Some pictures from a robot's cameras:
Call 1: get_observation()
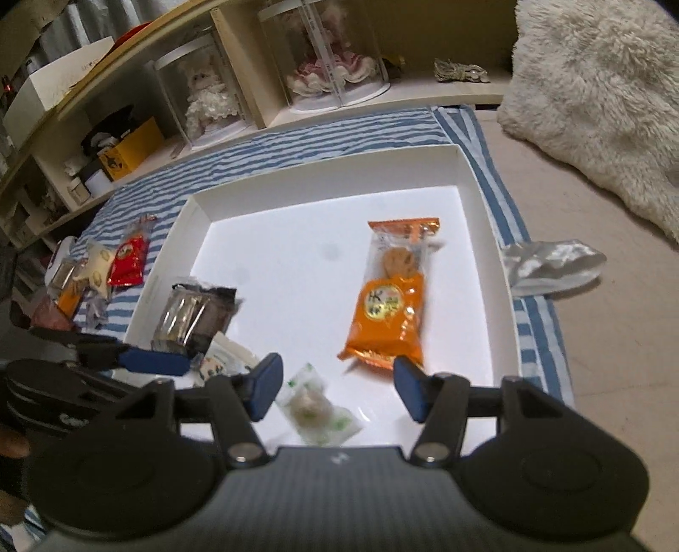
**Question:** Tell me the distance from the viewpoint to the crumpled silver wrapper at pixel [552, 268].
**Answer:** Maybe 22.4 centimetres.

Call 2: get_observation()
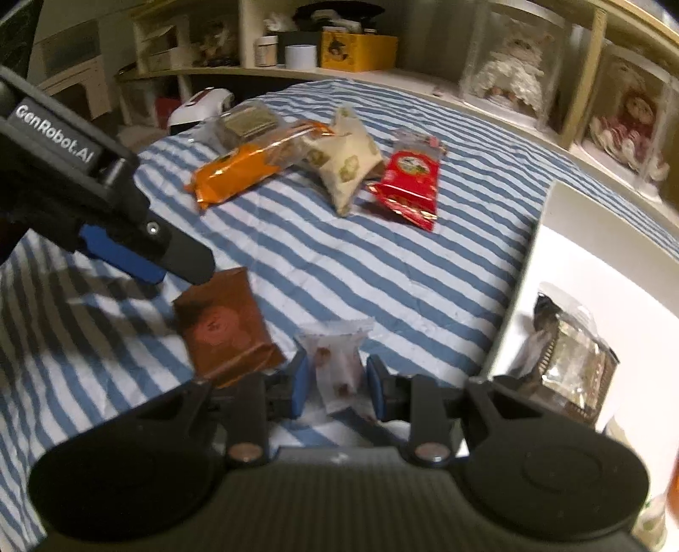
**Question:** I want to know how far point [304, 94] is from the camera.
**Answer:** Estimated at 40.4 centimetres.

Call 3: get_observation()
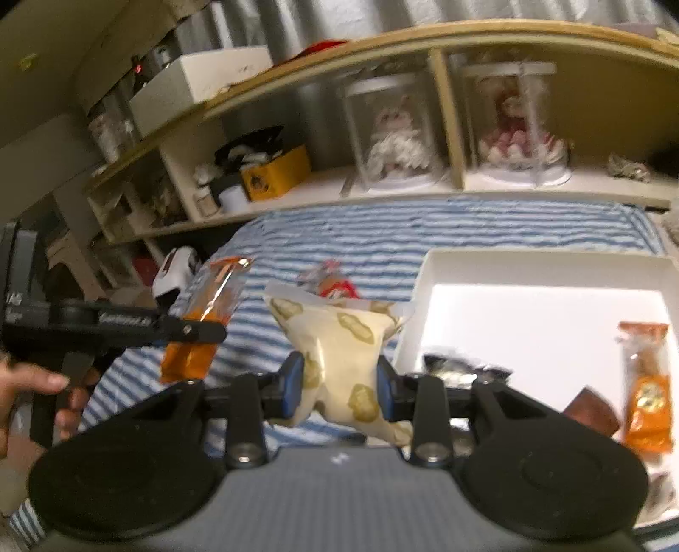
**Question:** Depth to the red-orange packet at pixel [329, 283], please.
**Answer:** The depth is 38.1 centimetres.

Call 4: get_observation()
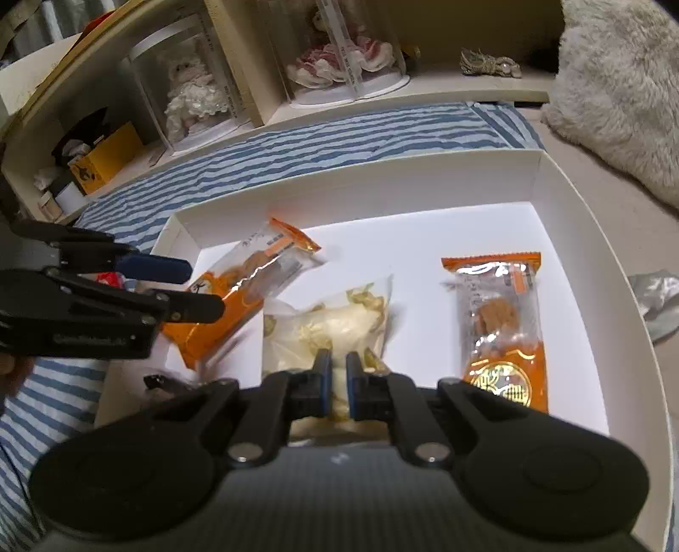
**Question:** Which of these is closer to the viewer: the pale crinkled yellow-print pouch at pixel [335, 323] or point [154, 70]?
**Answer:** The pale crinkled yellow-print pouch at pixel [335, 323] is closer to the camera.

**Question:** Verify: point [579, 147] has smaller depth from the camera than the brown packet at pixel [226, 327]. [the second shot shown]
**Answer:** No.

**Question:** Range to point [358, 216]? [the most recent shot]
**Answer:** Somewhere near 25.0 centimetres.

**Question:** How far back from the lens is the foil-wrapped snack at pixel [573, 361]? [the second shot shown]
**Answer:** The depth is 13.5 centimetres.

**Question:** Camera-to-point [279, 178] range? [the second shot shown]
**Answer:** That's 26.5 centimetres.

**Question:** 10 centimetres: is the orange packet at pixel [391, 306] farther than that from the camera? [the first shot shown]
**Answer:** Yes.

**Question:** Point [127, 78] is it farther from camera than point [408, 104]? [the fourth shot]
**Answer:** Yes.

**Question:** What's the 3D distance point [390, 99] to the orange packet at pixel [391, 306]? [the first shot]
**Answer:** That's roughly 40.5 centimetres.

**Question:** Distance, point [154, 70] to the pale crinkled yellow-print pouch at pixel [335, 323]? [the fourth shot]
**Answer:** The distance is about 51.5 centimetres.

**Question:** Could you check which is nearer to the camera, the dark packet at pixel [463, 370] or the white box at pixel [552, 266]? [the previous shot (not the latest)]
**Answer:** Closer: the dark packet

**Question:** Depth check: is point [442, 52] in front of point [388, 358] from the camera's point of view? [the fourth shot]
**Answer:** No.

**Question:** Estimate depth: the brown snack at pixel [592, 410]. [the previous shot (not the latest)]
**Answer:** About 18.5 centimetres.

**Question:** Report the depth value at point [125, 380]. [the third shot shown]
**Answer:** It's about 36.0 centimetres away.

